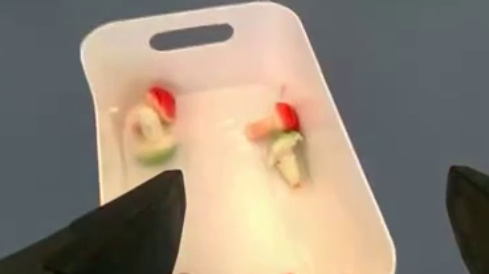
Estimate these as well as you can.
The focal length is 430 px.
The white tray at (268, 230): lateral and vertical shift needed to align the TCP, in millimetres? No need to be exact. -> left by 12 millimetres and down by 112 millimetres
